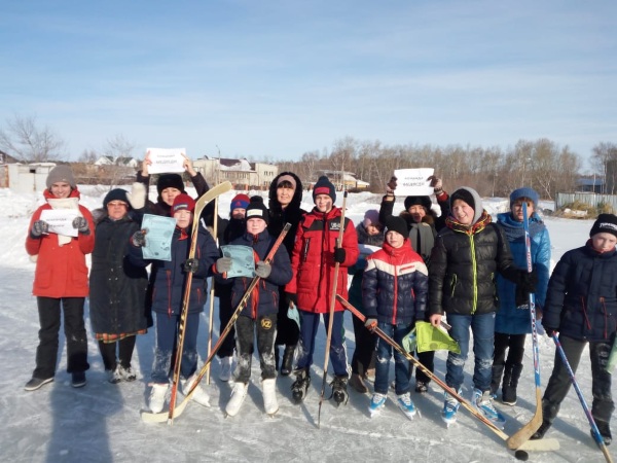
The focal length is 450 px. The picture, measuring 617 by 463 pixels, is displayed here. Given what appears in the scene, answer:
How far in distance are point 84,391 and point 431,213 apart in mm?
3899

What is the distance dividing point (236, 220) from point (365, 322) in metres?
1.73

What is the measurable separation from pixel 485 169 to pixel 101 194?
65414 mm

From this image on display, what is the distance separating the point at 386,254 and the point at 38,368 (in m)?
3.52

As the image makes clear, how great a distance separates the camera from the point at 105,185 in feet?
101

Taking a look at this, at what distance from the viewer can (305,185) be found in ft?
127

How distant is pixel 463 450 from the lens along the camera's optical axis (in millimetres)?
3549

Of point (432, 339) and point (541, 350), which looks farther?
point (541, 350)

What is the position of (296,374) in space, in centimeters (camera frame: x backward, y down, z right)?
(-437, 138, -11)

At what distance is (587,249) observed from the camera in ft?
11.8

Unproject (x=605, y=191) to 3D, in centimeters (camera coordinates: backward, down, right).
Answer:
(-5391, -472, 3535)

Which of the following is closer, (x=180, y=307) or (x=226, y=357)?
(x=180, y=307)

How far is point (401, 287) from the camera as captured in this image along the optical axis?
396cm

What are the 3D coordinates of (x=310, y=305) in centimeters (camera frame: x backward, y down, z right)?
(-412, 67, 1)

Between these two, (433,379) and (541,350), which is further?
(541,350)

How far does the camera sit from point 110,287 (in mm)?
4309

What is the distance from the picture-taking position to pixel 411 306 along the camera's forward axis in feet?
13.2

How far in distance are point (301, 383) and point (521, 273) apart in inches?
86.8

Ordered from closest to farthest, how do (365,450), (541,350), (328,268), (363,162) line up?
(365,450)
(328,268)
(541,350)
(363,162)

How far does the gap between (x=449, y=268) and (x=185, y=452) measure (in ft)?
8.48

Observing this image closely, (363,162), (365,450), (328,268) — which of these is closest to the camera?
(365,450)

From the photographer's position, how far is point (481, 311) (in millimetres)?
3848

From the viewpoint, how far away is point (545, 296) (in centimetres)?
406
